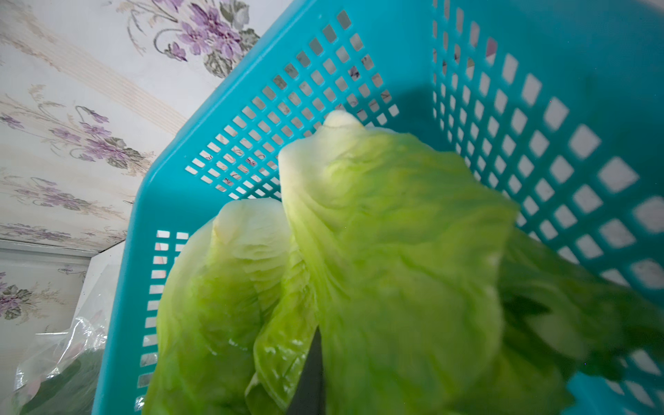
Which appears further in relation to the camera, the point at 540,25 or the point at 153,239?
the point at 153,239

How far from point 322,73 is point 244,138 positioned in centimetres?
7.8

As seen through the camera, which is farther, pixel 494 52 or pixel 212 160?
pixel 212 160

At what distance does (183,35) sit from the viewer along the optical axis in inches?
7.81

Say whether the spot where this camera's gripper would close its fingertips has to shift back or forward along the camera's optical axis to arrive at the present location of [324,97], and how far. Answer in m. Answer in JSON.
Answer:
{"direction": "forward", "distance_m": 0.070}

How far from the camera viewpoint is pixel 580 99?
0.209 feet

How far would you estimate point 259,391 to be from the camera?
0.209ft

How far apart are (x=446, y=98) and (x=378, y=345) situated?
14.6cm

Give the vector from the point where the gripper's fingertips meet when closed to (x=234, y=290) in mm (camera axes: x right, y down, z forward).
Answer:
(-53, -9, 27)

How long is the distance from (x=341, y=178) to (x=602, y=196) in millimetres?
81

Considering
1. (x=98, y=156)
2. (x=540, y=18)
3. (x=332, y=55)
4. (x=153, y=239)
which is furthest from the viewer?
(x=98, y=156)

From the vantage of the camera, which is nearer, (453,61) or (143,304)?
(453,61)

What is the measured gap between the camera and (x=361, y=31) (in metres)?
0.137

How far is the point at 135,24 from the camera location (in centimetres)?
19.1

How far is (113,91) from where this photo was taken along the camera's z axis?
0.784 ft

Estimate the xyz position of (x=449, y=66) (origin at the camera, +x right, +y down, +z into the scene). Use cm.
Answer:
(6.4, -7.2, 12.9)

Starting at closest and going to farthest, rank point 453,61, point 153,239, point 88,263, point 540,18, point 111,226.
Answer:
1. point 540,18
2. point 453,61
3. point 153,239
4. point 111,226
5. point 88,263

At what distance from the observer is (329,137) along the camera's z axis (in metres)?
0.113

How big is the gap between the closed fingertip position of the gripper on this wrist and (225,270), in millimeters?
71

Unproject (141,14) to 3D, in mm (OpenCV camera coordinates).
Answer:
(-154, -142, 184)

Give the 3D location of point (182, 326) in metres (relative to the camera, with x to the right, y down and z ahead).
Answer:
(-0.076, 0.056, 0.116)

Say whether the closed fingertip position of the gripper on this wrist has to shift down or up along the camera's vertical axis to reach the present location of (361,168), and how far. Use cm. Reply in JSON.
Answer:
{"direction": "up", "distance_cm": 6.5}

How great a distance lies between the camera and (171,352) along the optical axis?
0.111 meters

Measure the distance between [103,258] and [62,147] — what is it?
1.163 feet

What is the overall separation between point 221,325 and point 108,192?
0.437m

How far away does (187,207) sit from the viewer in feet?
0.672

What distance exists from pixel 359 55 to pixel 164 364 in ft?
0.618
